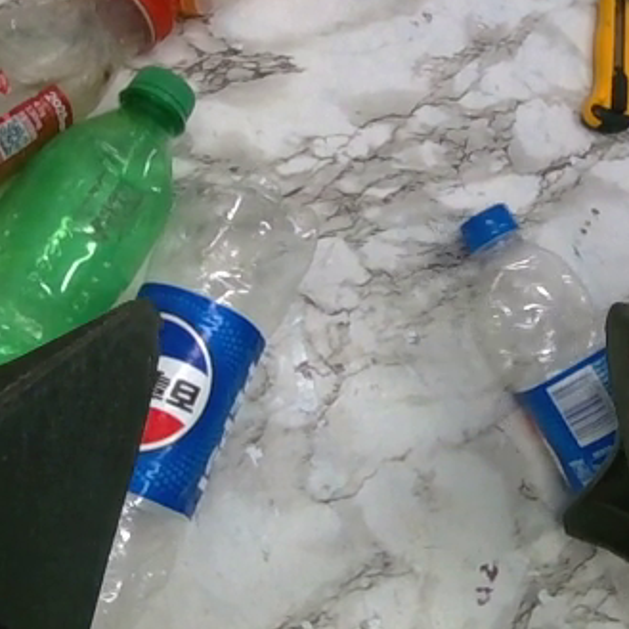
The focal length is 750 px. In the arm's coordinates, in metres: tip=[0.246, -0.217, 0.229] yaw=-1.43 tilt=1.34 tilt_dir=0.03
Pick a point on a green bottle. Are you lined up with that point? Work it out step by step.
Green bottle: pixel (71, 230)
Going straight down, the gripper lands at: (205, 441)
Error right in the image ~ -0.061 m
Error up in the image ~ 0.072 m
Image right, in the arm's axes = (cos(yaw), sin(yaw)) = (cos(-1.43), sin(-1.43)) = (0.140, -0.990)
Image up, in the arm's axes = (-sin(yaw), cos(yaw)) = (0.990, 0.140)
Move = error right * image right + error up * image up = -0.061 * (0.140, -0.990) + 0.072 * (0.990, 0.140) = (0.063, 0.070) m
Target = tip + move = (0.246, -0.217) + (0.063, 0.070) = (0.309, -0.147) m
Distance to move = sqrt(0.063**2 + 0.070**2) = 0.094 m
Lined up (within 0.02 m)? 0.094 >= 0.02, so no
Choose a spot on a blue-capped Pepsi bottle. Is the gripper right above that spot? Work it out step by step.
Blue-capped Pepsi bottle: pixel (538, 331)
Going straight down, the gripper lands at: (205, 441)
Error right in the image ~ 0.191 m
Error up in the image ~ 0.083 m
Image right, in the arm's axes = (cos(yaw), sin(yaw)) = (cos(-1.43), sin(-1.43)) = (0.140, -0.990)
Image up, in the arm's axes = (-sin(yaw), cos(yaw)) = (0.990, 0.140)
Move = error right * image right + error up * image up = 0.191 * (0.140, -0.990) + 0.083 * (0.990, 0.140) = (0.109, -0.177) m
Target = tip + move = (0.246, -0.217) + (0.109, -0.177) = (0.355, -0.394) m
Distance to move = sqrt(0.109**2 + (-0.177)**2) = 0.208 m
Lined up (within 0.02 m)? 0.208 >= 0.02, so no
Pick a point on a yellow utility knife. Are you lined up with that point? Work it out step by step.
Yellow utility knife: pixel (607, 111)
Going straight down, the gripper lands at: (205, 441)
Error right in the image ~ 0.244 m
Error up in the image ~ 0.238 m
Image right, in the arm's axes = (cos(yaw), sin(yaw)) = (cos(-1.43), sin(-1.43)) = (0.140, -0.990)
Image up, in the arm's axes = (-sin(yaw), cos(yaw)) = (0.990, 0.140)
Move = error right * image right + error up * image up = 0.244 * (0.140, -0.990) + 0.238 * (0.990, 0.140) = (0.270, -0.208) m
Target = tip + move = (0.246, -0.217) + (0.270, -0.208) = (0.516, -0.425) m
Distance to move = sqrt(0.270**2 + (-0.208)**2) = 0.341 m
Lined up (within 0.02 m)? 0.341 >= 0.02, so no
